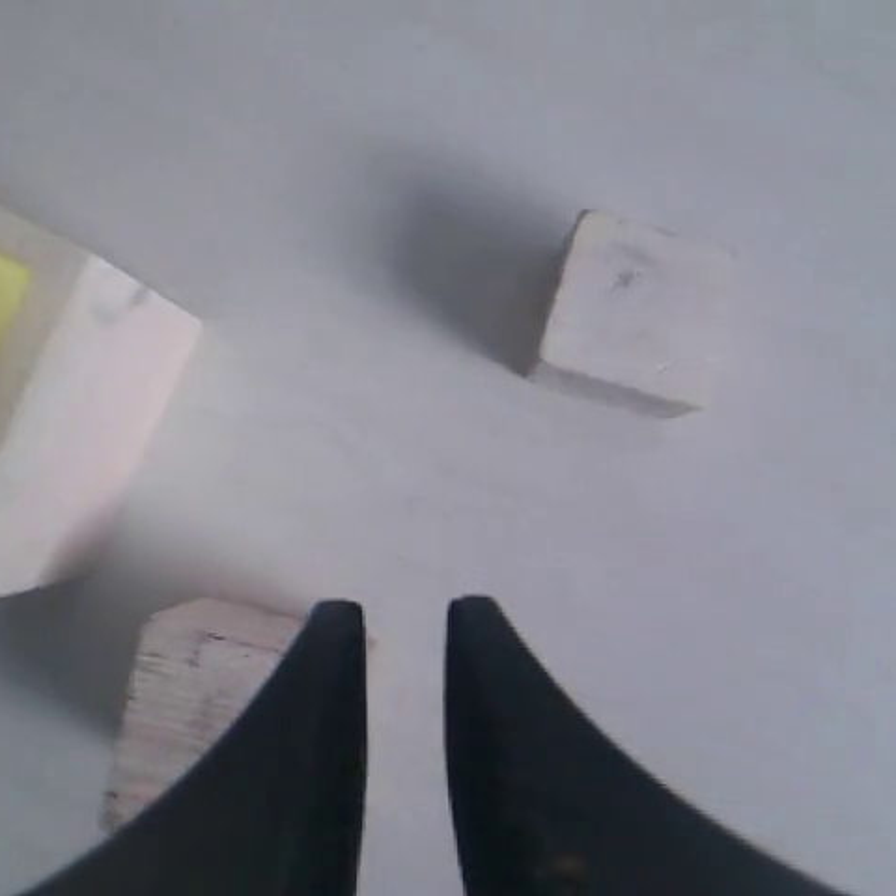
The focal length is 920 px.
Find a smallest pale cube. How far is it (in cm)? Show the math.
Location: (631, 336)
Edges: (556, 294), (719, 342)
Size in pixels = √((719 - 556)² + (342 - 294)²) = 170 px
Real size ≈ 4.1 cm
Distance from the camera = focal length · real size / size in pixels = 920 · 4.1 / 170 = 22.2 cm
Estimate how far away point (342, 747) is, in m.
0.089
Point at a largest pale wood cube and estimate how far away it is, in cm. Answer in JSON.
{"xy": [55, 420], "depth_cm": 20.3}
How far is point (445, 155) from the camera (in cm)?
27.1
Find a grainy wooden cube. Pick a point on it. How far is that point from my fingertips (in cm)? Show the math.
Where the fingertips would meet: at (407, 670), depth ≈ 12.0 cm
Grainy wooden cube: at (208, 654), depth ≈ 21.1 cm
Ahead = object depth - fingertip depth = 21.1 - 12.0 = 9.1 cm
Right of the fingertips ≈ -4.4 cm
Down from the fingertips ≈ 2.2 cm
Total distance = √(ahead² + right² + down²) = √(9.1² + (-4.4)² + 2.2²) = 10.3 cm
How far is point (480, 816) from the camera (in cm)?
9.0
